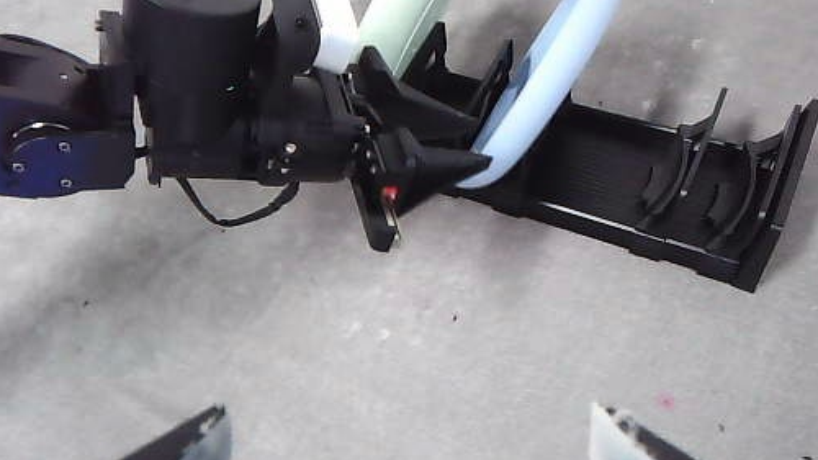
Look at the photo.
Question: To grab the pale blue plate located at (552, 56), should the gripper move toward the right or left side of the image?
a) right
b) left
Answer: a)

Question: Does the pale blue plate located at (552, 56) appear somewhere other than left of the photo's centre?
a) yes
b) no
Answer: a)

